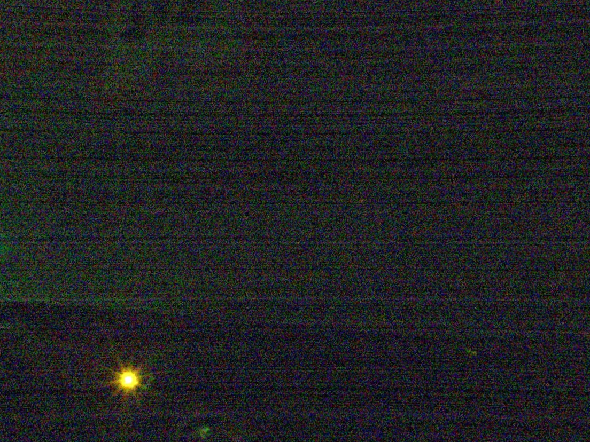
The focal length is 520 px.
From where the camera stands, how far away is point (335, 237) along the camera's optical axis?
1.94 meters

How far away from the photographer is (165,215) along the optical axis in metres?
2.34

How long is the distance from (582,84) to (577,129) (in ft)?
0.41

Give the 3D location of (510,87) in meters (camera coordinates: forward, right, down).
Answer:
(1.66, 0.66, -0.39)

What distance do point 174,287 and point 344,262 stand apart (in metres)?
0.83

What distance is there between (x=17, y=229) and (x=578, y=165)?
2.74 m

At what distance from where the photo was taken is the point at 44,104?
9.23 ft

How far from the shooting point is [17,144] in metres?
2.94

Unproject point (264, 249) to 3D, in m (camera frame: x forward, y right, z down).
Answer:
(2.08, -0.12, 0.11)

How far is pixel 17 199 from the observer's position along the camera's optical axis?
2892 mm

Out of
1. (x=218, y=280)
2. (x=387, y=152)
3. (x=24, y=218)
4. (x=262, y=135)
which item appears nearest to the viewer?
(x=387, y=152)

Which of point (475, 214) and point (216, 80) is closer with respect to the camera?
point (475, 214)

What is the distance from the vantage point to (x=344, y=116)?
195cm

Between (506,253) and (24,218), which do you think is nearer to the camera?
(506,253)

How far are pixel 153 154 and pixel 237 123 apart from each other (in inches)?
14.9

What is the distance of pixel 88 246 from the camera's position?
260cm

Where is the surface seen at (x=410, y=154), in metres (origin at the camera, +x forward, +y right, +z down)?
(1.77, 0.38, -0.21)

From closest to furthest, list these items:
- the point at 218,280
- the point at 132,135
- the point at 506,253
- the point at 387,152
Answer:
the point at 506,253 < the point at 387,152 < the point at 218,280 < the point at 132,135

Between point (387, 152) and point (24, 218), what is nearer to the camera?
point (387, 152)

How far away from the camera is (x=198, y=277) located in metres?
2.25

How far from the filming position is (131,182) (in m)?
2.42

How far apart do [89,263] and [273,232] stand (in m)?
1.07

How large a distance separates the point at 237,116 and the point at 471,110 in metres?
0.92
